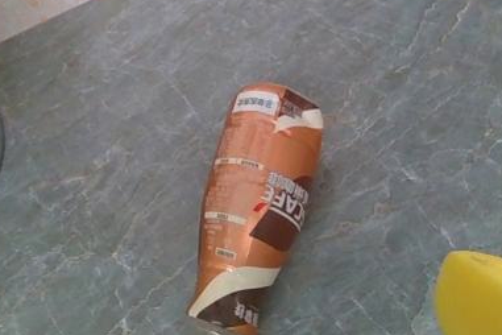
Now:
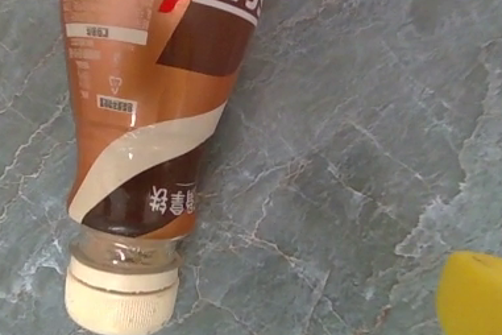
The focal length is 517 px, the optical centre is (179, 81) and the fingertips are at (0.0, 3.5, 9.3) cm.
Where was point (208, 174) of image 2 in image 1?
[264, 319]
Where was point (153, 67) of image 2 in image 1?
[247, 237]
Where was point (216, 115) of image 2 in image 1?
[275, 272]
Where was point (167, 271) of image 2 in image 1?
out of view
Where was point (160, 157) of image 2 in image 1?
[244, 286]
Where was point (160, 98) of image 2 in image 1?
[248, 253]
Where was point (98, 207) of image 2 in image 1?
[207, 309]
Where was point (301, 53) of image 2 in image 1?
[324, 255]
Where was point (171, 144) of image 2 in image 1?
[251, 280]
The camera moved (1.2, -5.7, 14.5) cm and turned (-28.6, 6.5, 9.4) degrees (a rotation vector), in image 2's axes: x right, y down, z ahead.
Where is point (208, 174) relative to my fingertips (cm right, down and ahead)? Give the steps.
Match in image 1: (264, 319)
Lens distortion: small
Without the rotation = (264, 319) rotated by (28.6, -6.5, -9.4) degrees = (213, 35)
Disparity in y = 35 - 174 = -139 px
Pixels from centre = 35 - 81 = -46 px
Depth = (focal length × move down - pixels from centre × move ahead) / disparity = (517 × (-5.7) - (-46) × 14.5) / (-139) = (-2946.9 - (-667)) / (-139) = -2279.9 / (-139) = 16.4 cm
Right of the camera = (x - centre x) × depth / focal length = (208 - 179) × 16.4 / 517 = 0.9 cm
Down from the camera = (y - centre y) × depth / focal length = (174 - 81) × 16.4 / 517 = 3.0 cm
Offset = (right, down, depth) - fingertips = (0.9, 3.0, 16.4) - (0.0, 3.5, 9.3) = (0.9, -0.5, 7.1) cm
If I closed now, would that point be between the fingertips? no
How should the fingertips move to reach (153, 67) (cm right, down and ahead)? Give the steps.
Match in image 1: (247, 237)
Lens distortion: small
Without the rotation = (247, 237) rotated by (28.6, -6.5, -9.4) degrees = (189, -34)
Disparity in y = -34 - 67 = -101 px
Pixels from centre = -34 - 81 = -115 px
Depth = (focal length × move down - pixels from centre × move ahead) / disparity = (517 × (-5.7) - (-115) × 14.5) / (-101) = (-2946.9 - (-1667.5)) / (-101) = -1279.4 / (-101) = 12.7 cm
Right of the camera = (x - centre x) × depth / focal length = (153 - 179) × 12.7 / 517 = -0.6 cm
Down from the camera = (y - centre y) × depth / focal length = (67 - 81) × 12.7 / 517 = -0.3 cm
Offset = (right, down, depth) - fingertips = (-0.6, -0.3, 12.7) - (0.0, 3.5, 9.3) = (-0.6, -3.8, 3.4) cm
If I closed now, would that point be between the fingertips? no
